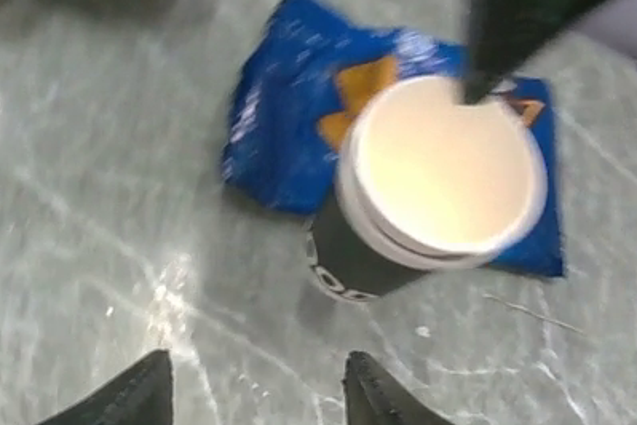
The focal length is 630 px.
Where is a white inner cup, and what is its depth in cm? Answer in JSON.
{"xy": [444, 181], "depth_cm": 29.9}
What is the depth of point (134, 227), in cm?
42.5
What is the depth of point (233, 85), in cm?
46.8
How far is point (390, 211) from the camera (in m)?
0.271
